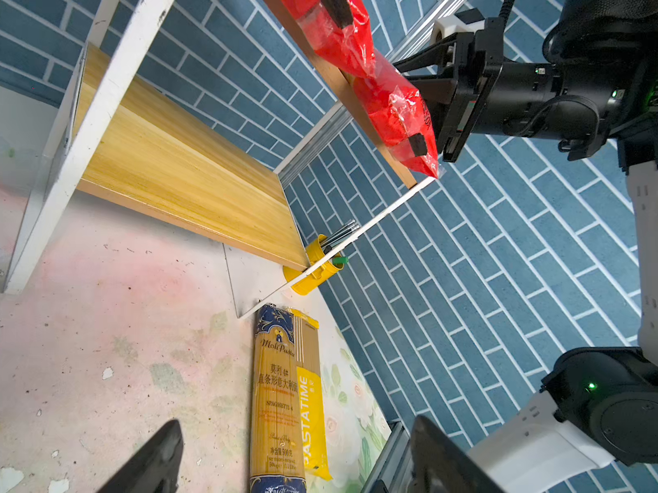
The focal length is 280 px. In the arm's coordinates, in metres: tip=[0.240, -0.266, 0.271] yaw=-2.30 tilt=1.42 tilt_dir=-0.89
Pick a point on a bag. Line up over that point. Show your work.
Bag: pixel (394, 105)
Spot straight below the gripper: below the image
Gap right in the image ≈ 0.004 m
Gap up in the image ≈ 0.166 m
Image right, in the arm's axes = (cos(yaw), sin(yaw)) = (cos(-2.30), sin(-2.30)) = (-0.666, -0.746)
Image up, in the arm's axes = (-sin(yaw), cos(yaw)) = (0.746, -0.666)
Move = gap right × image right + gap up × image up = 0.004 × (-0.666, -0.746) + 0.166 × (0.746, -0.666) = (0.121, -0.114) m
Target = tip + move = (0.240, -0.266) + (0.121, -0.114) = (0.361, -0.380) m
Length of the move = √(0.121² + (-0.114)²) = 0.166 m
Lined up before moving (within 0.02 m)? 0.166 ≥ 0.02, so no
